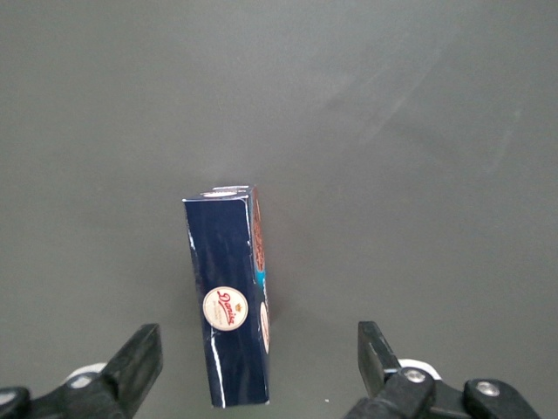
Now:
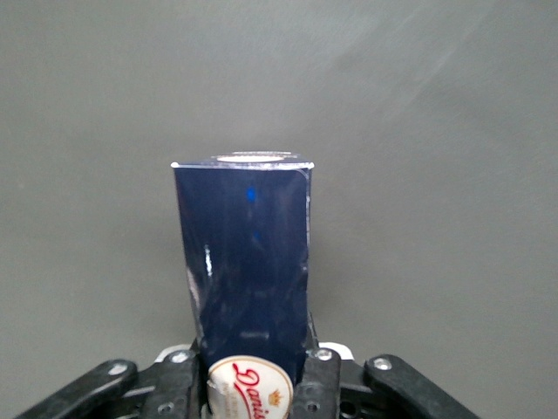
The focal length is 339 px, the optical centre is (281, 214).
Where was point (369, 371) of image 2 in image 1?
on the gripper
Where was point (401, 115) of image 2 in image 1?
[372, 140]
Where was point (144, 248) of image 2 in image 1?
[187, 233]
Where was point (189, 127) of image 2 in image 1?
[224, 147]
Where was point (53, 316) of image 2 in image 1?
[116, 285]
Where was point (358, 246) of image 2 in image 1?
[343, 233]
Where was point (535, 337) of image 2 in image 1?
[474, 302]
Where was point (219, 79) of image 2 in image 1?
[246, 114]
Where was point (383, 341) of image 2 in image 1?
[362, 306]
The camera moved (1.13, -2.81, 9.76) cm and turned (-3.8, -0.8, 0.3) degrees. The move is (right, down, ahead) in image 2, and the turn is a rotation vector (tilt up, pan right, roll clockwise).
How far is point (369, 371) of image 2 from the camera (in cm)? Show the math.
Same point in image 1: it moves with the camera, so can't triangulate
Depth by eye ≈ 10.5 cm
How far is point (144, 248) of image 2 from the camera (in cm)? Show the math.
Same point in image 1: (187, 233)
Lens distortion: small
Without the rotation = (187, 233) rotated by (3.8, 0.8, -0.3) degrees = (192, 211)
Disparity in x = 192 - 144 = 48 px
Pixels from centre = 192 - 281 = -89 px
Depth = (focal length × move right - pixels from centre × move ahead) / disparity = (339 × 1.13 - (-89) × 9.76) / 48 = (383.07 - (-868.64)) / 48 = 1251.71 / 48 = 26.1 cm
